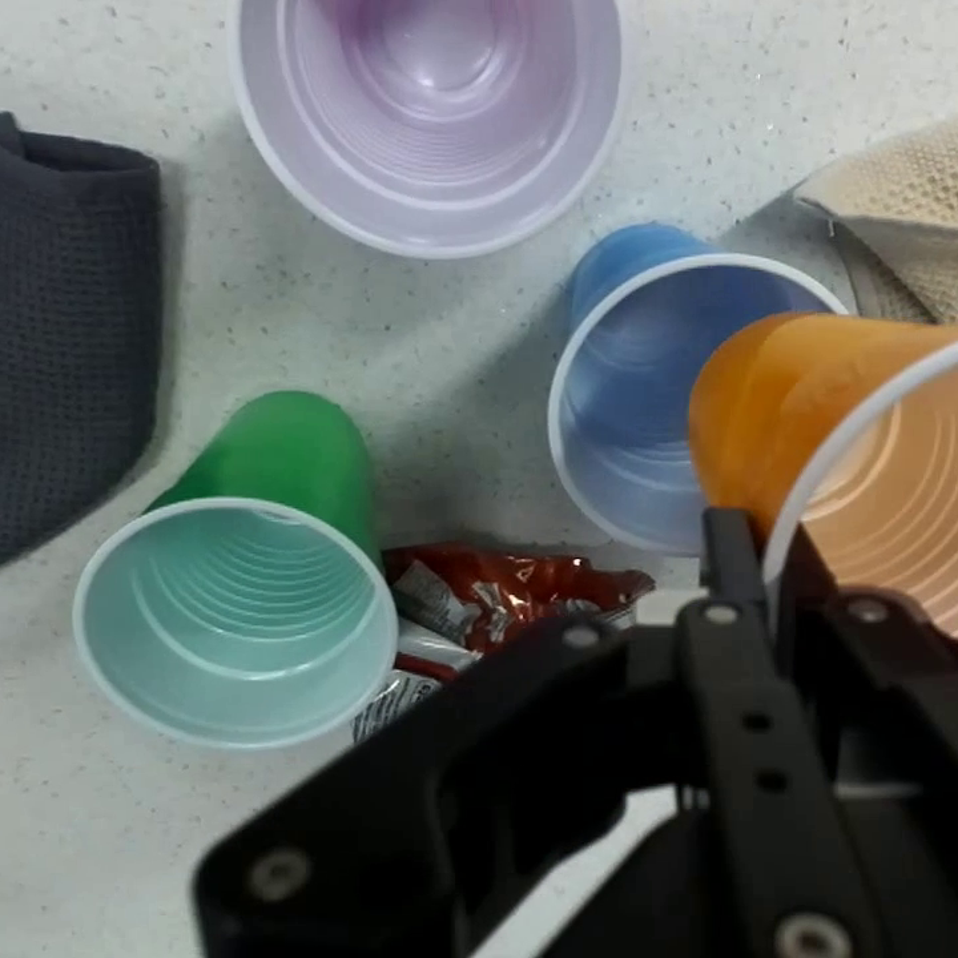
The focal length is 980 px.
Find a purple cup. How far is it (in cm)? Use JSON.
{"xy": [429, 104], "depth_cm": 33.4}
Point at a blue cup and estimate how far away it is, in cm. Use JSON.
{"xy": [688, 297], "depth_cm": 35.0}
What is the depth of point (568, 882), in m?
0.12
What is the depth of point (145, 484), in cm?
39.2
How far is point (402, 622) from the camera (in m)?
0.39
